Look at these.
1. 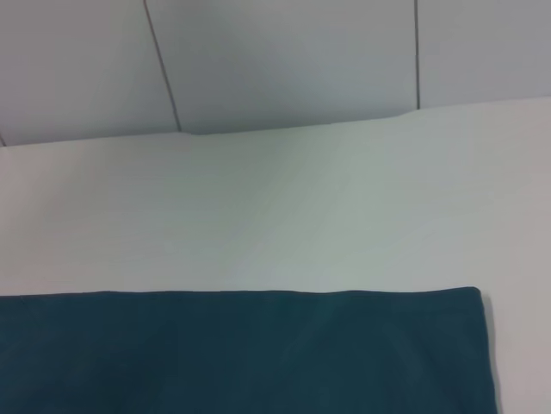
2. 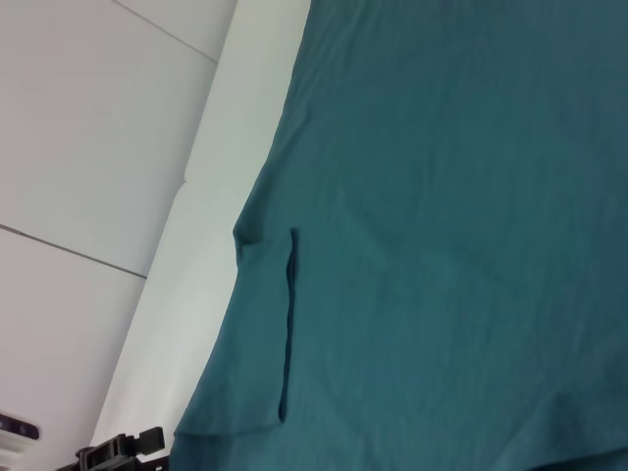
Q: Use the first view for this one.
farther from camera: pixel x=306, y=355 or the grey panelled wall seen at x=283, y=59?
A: The grey panelled wall seen at x=283, y=59
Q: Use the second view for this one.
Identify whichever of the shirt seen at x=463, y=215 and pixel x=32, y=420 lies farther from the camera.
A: Pixel x=32, y=420
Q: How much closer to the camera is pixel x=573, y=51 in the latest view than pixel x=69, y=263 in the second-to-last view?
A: 213 millimetres
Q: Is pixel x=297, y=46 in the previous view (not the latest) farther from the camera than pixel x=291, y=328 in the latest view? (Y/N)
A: Y
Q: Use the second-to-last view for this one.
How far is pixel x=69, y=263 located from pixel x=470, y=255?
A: 428 millimetres
